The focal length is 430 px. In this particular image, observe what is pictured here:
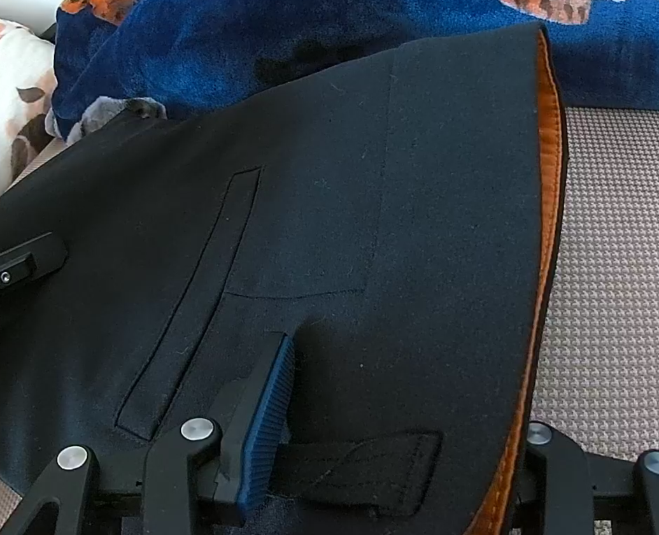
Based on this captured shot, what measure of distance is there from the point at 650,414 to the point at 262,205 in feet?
0.480

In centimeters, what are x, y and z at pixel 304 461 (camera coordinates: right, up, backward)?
(-0.6, -4.4, -9.0)

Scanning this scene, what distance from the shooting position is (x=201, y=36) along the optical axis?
8.88 inches

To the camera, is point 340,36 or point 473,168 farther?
point 340,36

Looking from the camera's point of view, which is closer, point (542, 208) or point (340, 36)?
point (542, 208)

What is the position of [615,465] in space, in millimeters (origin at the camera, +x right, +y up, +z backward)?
(56, -41, -66)

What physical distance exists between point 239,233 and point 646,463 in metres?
0.143

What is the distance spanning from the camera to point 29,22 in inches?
18.43

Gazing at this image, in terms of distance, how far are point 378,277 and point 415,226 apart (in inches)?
0.62

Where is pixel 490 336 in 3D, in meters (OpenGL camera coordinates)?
(0.032, -0.014, -0.082)

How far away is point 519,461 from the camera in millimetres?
68

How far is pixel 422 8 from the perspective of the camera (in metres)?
0.179

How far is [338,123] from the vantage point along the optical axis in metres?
0.144

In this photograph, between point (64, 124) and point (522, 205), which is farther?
point (64, 124)

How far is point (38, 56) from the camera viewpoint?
0.398 meters

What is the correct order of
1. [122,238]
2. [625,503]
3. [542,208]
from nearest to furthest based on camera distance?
1. [625,503]
2. [542,208]
3. [122,238]

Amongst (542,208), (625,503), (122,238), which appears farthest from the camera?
(122,238)

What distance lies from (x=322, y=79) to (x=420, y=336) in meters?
0.116

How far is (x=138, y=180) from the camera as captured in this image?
0.209 m

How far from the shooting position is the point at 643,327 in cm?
10.8

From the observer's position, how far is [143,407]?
13.1 centimetres

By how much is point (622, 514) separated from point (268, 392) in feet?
0.265

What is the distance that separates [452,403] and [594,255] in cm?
8.9
